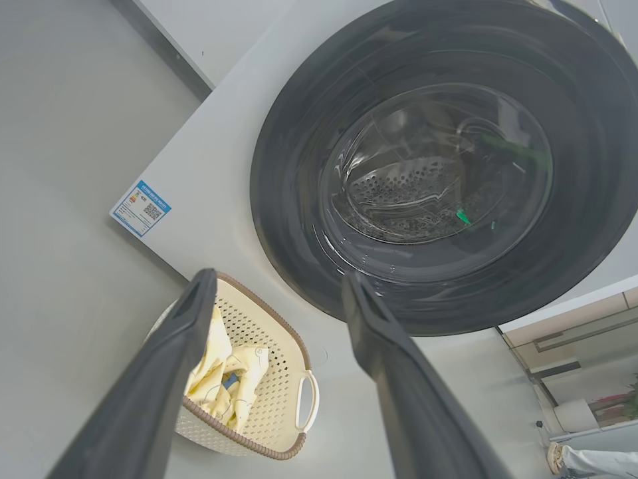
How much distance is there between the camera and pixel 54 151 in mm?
521

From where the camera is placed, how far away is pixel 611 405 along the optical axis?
3.808 metres

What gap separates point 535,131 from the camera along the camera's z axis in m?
0.410

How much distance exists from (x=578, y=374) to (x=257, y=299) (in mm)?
4624

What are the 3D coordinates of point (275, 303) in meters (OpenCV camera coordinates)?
(-0.081, 0.120, 0.610)

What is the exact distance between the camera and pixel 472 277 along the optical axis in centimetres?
52.4

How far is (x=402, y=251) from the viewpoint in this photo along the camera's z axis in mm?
566

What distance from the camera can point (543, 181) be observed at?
441 millimetres

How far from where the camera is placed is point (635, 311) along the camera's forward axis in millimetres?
3319

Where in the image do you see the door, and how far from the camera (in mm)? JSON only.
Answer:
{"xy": [284, 153], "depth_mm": 413}

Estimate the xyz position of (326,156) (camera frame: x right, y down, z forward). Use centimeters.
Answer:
(1.0, -11.0, 43.8)

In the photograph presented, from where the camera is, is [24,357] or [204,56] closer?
[24,357]

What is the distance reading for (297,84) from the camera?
0.365 m

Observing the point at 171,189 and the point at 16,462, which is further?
the point at 171,189

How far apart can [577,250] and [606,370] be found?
14.822 ft

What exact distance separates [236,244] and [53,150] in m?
0.375

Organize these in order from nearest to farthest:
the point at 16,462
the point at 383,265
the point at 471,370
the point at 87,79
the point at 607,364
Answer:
the point at 16,462
the point at 383,265
the point at 87,79
the point at 471,370
the point at 607,364

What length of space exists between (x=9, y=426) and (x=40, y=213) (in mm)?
299
